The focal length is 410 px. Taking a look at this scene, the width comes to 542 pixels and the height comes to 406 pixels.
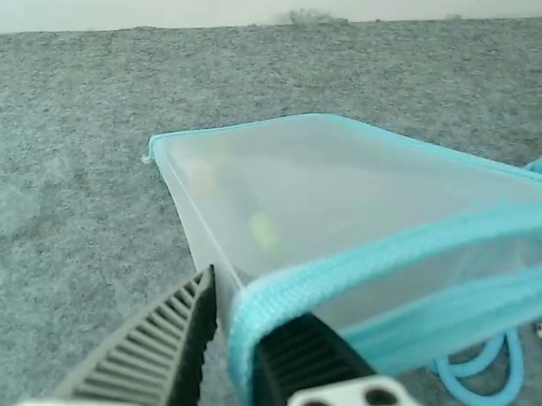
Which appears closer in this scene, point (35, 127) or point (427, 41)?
point (35, 127)

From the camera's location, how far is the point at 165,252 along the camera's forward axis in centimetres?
23.4

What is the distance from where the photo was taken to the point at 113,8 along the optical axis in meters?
0.395

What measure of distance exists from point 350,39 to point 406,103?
10.6 cm

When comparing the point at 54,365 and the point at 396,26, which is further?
the point at 396,26

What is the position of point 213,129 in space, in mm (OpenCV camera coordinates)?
(-41, -52, 289)

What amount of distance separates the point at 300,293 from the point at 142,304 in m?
0.138

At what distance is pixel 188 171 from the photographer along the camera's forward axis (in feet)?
0.744

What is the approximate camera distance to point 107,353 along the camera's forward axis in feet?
0.288

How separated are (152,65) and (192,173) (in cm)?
18.6

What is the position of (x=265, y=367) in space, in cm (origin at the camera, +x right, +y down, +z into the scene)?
(-0.1, 3.6, 8.9)

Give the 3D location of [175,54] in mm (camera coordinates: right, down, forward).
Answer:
(-87, -136, 377)

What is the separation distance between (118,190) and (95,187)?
16 mm

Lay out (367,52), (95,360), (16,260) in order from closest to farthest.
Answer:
(95,360) < (16,260) < (367,52)

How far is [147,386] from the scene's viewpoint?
0.260 ft

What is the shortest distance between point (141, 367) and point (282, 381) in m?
0.029

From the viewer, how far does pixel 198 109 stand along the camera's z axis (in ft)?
1.060

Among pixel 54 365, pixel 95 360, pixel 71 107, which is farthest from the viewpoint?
pixel 71 107

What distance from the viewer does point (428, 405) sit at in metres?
0.181

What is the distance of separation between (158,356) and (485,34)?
42.8cm

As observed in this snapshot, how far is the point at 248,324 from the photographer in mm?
97

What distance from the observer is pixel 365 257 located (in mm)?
104

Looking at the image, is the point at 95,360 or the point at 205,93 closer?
the point at 95,360
